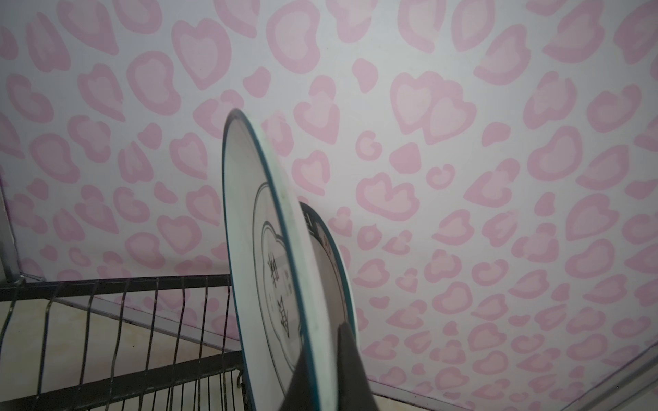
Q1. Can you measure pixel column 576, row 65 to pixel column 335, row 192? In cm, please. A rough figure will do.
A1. About 34cm, straight-line.

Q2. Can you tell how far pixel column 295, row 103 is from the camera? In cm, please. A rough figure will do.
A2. Pixel column 295, row 103 sits about 31cm away.

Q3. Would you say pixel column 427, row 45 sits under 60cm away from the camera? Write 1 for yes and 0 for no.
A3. 1

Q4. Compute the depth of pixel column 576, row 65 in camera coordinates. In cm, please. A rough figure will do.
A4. The depth is 29cm.

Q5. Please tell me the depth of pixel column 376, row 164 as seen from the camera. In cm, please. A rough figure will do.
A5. I'd estimate 34cm.

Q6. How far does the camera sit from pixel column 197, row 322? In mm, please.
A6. It's 469mm away.

